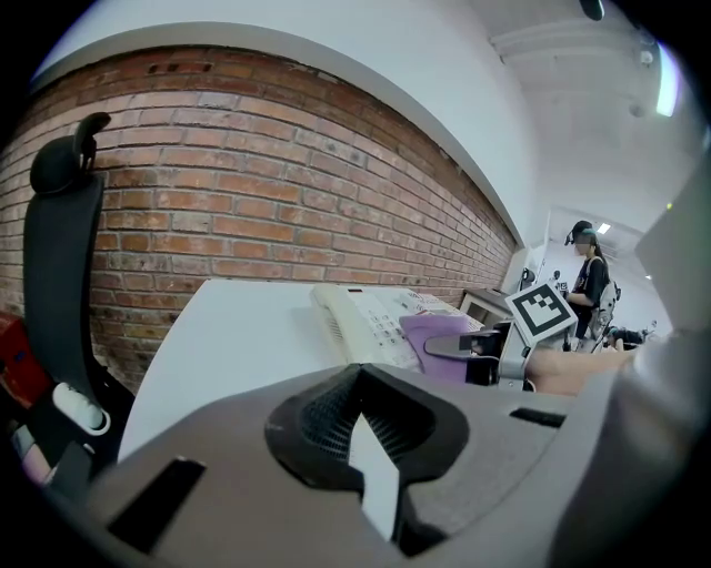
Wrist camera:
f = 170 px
Q1. What is the depth value of the spot at pixel (418, 135)?
A1. The range from the camera to the spot at pixel (418, 135) is 555 mm.

Q2. Give the depth of the spot at pixel (264, 150) relative to the camera.
A2. The picture puts the spot at pixel (264, 150) at a depth of 356 mm.

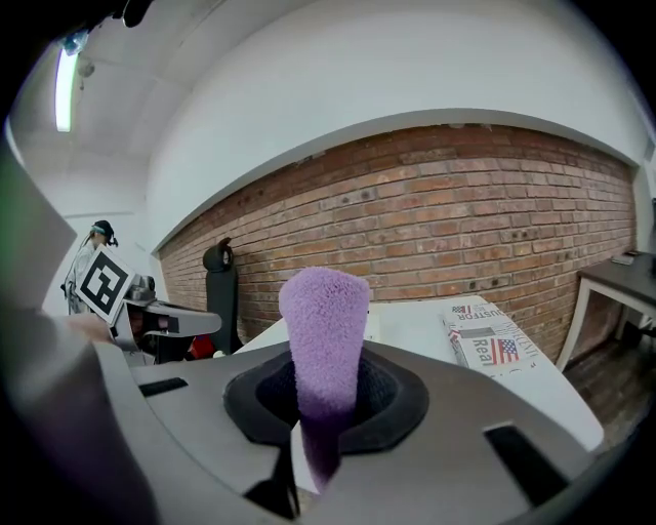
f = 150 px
Q3. What is the depth value of the spot at pixel (429, 146)?
A3. The range from the camera to the spot at pixel (429, 146) is 466 mm.

Q4. Give the depth of the cloth at (325, 329) relative to the camera.
A4. The picture puts the cloth at (325, 329) at a depth of 63 mm.

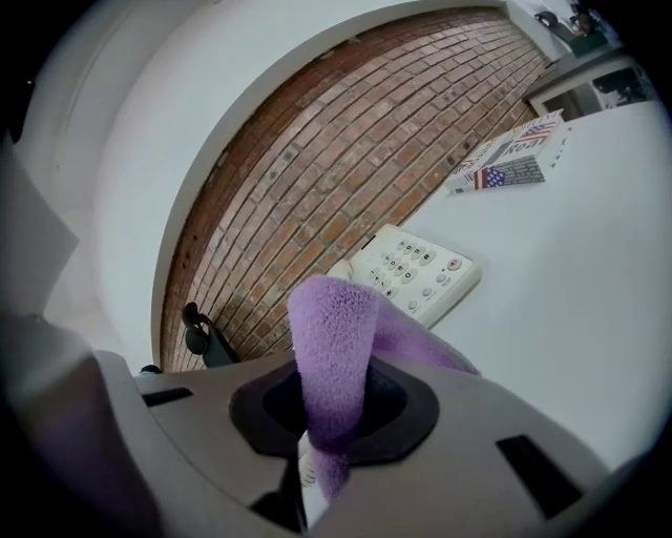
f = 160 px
Q5. What is the depth value of the cloth at (331, 337)?
A5. The range from the camera to the cloth at (331, 337) is 62 mm.

Q6. Give the depth of the spot at pixel (347, 268) relative to the camera.
A6. The picture puts the spot at pixel (347, 268) at a depth of 270 mm.

